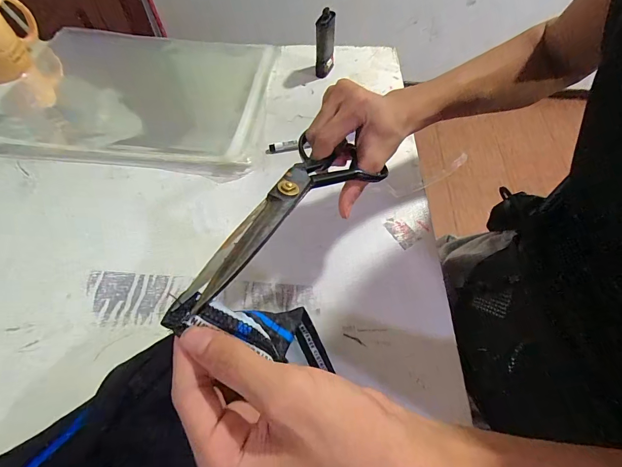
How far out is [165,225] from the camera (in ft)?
1.395

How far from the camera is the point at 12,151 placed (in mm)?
476

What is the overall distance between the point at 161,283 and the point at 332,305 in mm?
189

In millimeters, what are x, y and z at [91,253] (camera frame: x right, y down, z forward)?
(-251, 22, 408)

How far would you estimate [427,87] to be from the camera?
1.172ft

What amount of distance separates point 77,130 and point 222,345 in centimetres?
70.4

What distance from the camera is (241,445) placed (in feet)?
0.508

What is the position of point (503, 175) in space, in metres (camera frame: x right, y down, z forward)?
(0.874, -0.260, 1.535)

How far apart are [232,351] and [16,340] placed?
330 mm

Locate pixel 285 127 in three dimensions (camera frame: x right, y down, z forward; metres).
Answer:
(-0.035, -0.154, 0.500)

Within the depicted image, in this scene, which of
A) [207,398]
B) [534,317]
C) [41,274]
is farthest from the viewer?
[41,274]

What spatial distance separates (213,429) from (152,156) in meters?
0.399

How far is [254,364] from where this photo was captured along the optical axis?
0.515 ft

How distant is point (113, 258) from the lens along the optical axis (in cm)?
40.3

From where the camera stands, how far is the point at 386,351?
13.69 inches

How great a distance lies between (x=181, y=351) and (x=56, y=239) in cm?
34.7

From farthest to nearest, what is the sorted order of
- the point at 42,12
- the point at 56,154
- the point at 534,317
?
1. the point at 42,12
2. the point at 56,154
3. the point at 534,317

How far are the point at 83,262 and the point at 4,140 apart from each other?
236 mm

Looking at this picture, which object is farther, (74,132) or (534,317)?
(74,132)

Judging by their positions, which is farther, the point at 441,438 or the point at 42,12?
the point at 42,12

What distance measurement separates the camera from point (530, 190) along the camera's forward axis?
61.51 inches

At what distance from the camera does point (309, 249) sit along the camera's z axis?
0.408 m

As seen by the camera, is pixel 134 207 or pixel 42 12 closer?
pixel 134 207
